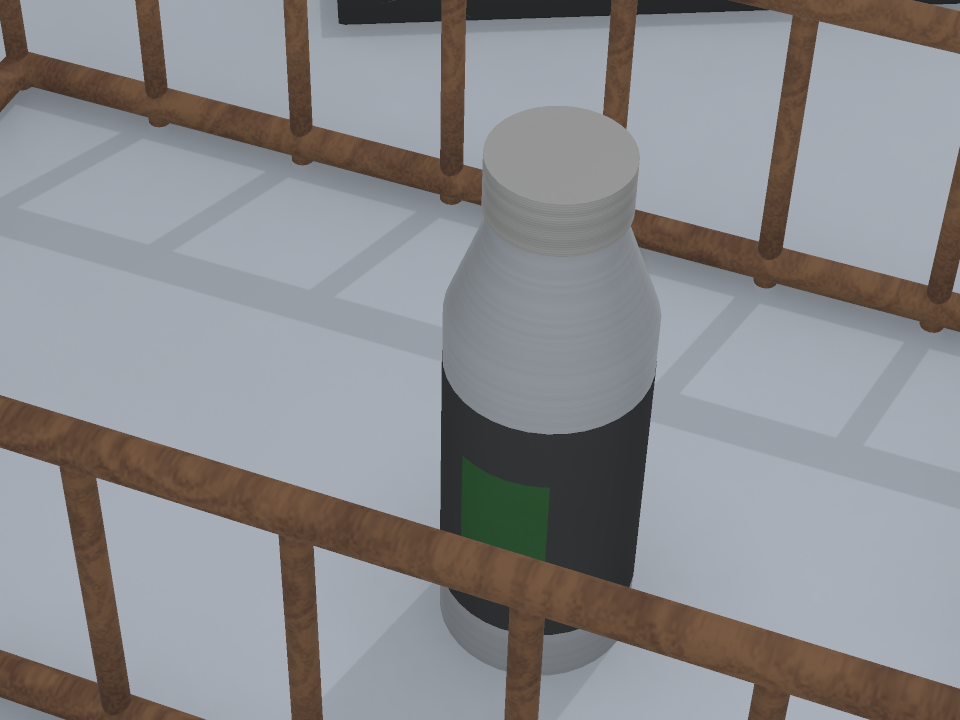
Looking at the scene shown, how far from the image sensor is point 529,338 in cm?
41.1

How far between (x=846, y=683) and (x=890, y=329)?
21.9 cm

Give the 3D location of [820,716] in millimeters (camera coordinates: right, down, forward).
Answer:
(77, 80, 474)

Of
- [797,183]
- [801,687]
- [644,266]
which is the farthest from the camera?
[797,183]

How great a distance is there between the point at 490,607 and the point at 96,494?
0.327 feet

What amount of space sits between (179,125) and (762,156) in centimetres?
17.1

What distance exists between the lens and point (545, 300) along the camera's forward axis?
1.337 ft

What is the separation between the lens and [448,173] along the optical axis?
590 mm

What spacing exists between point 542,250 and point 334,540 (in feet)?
0.223

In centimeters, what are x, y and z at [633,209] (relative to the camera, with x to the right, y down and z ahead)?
(3.0, -2.9, 40.6)

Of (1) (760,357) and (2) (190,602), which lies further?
(1) (760,357)

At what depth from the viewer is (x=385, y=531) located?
0.382 metres

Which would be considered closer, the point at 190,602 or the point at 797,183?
the point at 190,602

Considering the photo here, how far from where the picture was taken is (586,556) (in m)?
0.454

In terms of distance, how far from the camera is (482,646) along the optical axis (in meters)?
0.479

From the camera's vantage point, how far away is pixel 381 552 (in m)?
0.382

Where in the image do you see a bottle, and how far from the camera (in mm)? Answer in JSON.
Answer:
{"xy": [548, 370], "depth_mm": 414}

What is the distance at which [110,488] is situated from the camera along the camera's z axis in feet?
1.702
